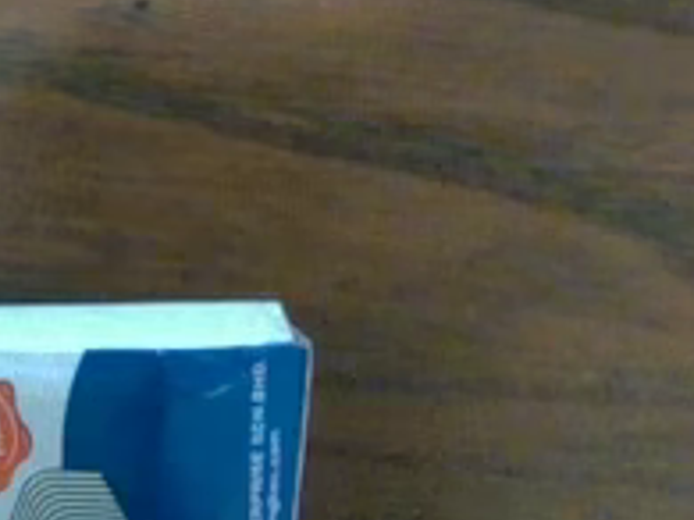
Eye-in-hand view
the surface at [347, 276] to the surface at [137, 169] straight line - 1.9 cm
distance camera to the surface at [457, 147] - 9.5 cm
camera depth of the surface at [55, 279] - 9.1 cm
